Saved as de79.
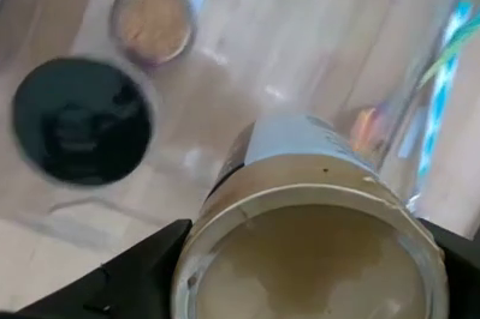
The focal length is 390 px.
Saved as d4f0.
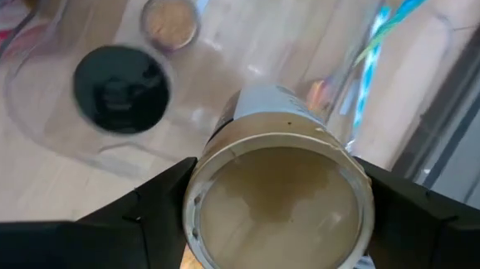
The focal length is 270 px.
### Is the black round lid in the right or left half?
Left

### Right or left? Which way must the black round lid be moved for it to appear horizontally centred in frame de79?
Right

